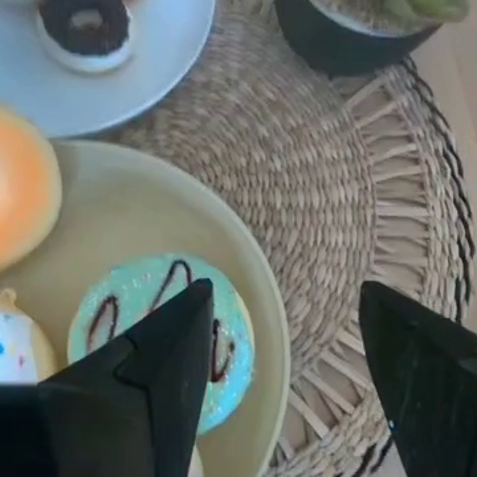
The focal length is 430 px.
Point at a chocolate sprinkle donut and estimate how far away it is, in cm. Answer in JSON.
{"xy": [85, 24], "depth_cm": 22.4}
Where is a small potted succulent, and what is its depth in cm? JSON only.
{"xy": [350, 35], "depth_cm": 22.0}
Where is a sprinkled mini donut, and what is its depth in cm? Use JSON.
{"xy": [145, 282], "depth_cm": 19.2}
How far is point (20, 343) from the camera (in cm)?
17.4
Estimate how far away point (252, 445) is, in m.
0.193
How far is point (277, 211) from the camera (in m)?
0.247
